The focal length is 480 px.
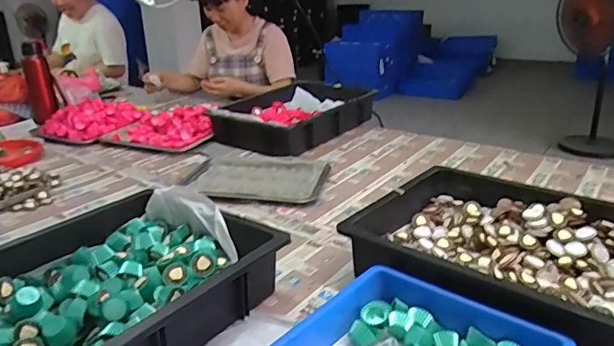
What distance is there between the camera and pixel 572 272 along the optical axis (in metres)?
0.65

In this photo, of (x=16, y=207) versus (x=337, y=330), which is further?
(x=16, y=207)

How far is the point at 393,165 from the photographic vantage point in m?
1.13

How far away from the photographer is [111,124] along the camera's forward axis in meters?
1.43

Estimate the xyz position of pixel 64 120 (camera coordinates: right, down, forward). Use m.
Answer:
(-0.718, -0.154, 1.416)

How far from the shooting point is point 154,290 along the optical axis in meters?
0.59

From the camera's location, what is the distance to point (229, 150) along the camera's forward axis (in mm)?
1237

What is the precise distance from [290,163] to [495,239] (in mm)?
519

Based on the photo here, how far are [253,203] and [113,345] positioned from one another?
0.51 metres

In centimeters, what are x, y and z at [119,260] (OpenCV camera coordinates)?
(-25.0, 11.6, 63.6)

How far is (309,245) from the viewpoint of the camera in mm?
803

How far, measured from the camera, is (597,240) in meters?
0.68

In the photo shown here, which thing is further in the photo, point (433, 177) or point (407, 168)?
point (407, 168)

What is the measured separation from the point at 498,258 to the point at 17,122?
1615 millimetres

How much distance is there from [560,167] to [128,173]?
3.267 ft

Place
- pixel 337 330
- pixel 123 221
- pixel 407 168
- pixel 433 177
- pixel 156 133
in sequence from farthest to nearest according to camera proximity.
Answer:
pixel 156 133
pixel 407 168
pixel 433 177
pixel 123 221
pixel 337 330

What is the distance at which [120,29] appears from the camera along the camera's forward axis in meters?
2.34

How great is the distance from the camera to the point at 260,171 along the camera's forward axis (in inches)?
43.91

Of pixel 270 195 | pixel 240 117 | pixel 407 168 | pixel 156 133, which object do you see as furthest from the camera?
pixel 156 133

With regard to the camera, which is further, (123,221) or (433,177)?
(433,177)

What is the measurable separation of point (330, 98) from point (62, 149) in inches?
31.64

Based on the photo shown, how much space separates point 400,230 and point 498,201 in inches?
6.81

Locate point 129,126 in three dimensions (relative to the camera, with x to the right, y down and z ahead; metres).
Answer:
(-0.528, -0.138, 1.422)
